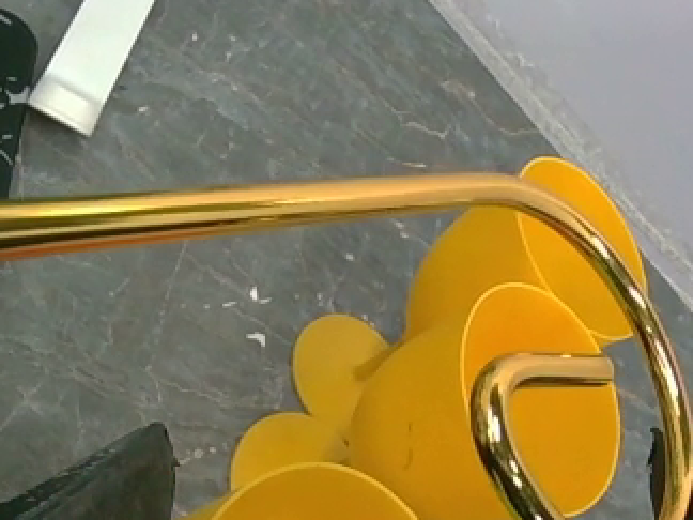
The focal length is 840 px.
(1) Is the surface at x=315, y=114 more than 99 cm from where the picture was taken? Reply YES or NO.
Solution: NO
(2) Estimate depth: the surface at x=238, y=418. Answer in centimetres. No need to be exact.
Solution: 41 cm, roughly.
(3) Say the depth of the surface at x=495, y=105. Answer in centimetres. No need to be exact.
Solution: 66 cm.
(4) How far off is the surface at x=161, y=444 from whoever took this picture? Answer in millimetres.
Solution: Somewhere near 144 mm.
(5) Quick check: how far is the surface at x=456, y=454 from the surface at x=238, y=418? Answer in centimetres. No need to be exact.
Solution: approx 17 cm
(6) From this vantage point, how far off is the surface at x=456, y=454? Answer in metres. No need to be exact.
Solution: It's 0.27 m away.
